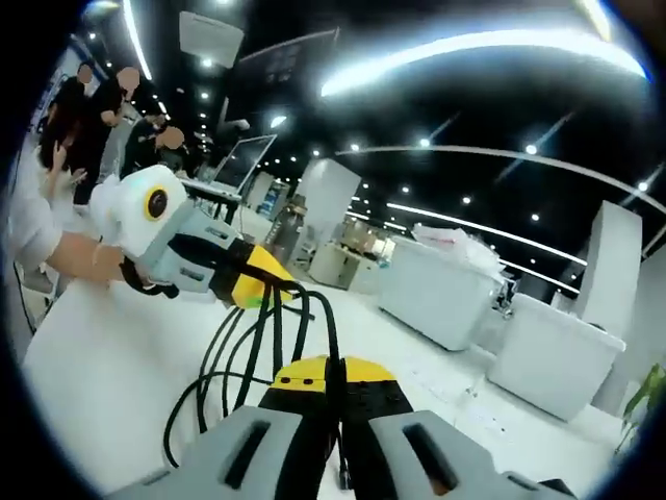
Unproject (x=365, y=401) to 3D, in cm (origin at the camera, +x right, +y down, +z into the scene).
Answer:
(0.8, 5.3, 6.4)

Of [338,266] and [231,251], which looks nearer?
[231,251]

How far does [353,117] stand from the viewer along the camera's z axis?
10.851 ft

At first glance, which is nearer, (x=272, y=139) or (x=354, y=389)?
(x=354, y=389)

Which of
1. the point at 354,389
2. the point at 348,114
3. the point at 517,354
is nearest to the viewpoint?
the point at 354,389

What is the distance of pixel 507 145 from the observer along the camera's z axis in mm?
2080

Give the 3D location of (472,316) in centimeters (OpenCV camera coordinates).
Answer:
(38.6, 19.5, 55.1)

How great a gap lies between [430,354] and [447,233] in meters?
0.389

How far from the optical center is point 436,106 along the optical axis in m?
2.240

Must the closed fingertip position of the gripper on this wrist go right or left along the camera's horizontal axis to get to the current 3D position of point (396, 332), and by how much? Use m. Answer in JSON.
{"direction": "right", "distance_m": 0.148}

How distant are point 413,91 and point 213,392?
313.2 centimetres

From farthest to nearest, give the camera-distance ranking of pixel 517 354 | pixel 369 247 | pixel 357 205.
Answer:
pixel 357 205, pixel 369 247, pixel 517 354

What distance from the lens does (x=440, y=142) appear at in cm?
289.5

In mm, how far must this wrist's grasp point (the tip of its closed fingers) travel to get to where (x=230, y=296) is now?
104

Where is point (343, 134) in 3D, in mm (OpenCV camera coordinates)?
(21, -2321, 4001)

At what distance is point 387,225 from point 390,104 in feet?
10.658

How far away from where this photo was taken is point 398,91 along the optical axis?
7.504 feet

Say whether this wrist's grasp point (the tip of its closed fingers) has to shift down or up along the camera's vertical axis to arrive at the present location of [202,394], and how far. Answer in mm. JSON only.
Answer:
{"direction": "down", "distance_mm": 85}

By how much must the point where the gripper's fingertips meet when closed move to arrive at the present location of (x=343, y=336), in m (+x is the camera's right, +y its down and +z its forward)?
(-0.009, 0.130, 0.319)

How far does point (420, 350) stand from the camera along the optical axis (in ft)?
1.707

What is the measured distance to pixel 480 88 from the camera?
1.544 m

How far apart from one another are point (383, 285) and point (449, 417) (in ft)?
1.954

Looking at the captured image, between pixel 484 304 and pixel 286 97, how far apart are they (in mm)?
958

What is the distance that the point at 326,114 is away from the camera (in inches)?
137.77

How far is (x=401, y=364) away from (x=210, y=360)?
36.1 centimetres

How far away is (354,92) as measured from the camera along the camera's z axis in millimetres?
2661

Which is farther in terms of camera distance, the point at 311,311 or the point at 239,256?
the point at 311,311
